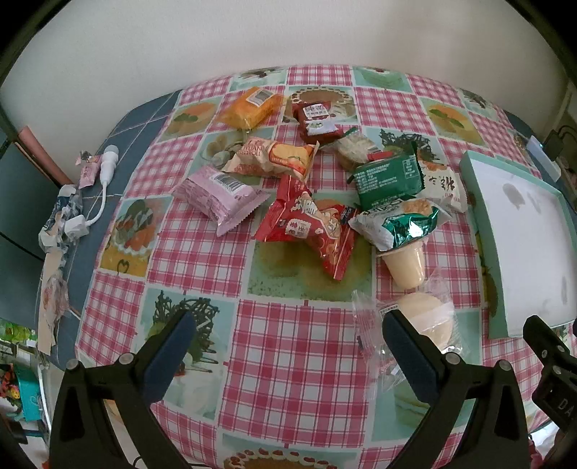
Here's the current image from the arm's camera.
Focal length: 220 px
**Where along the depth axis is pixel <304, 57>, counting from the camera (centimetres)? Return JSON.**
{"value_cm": 35.2}

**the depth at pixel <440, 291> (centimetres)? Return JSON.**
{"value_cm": 16.8}

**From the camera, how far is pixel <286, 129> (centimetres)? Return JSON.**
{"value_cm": 28.0}

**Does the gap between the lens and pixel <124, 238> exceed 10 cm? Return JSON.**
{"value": true}

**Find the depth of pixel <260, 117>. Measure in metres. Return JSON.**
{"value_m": 0.282}

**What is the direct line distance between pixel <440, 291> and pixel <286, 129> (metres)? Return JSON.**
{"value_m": 0.275}

